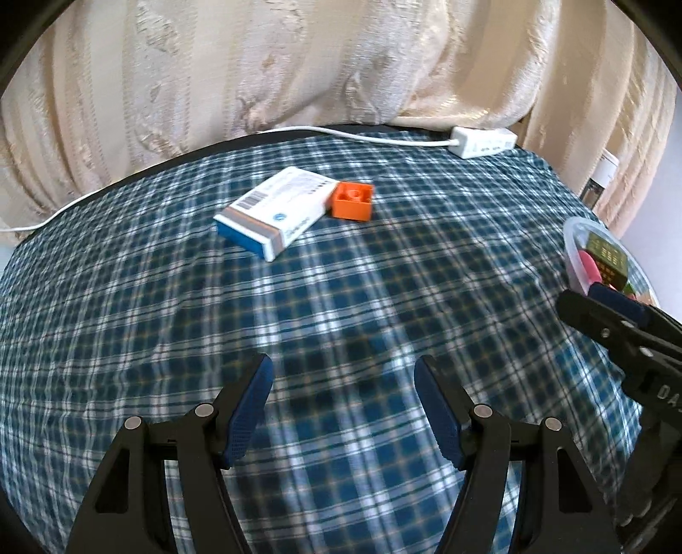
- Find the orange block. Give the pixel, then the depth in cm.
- x=353, y=200, 21.5 centimeters
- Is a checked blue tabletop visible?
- yes
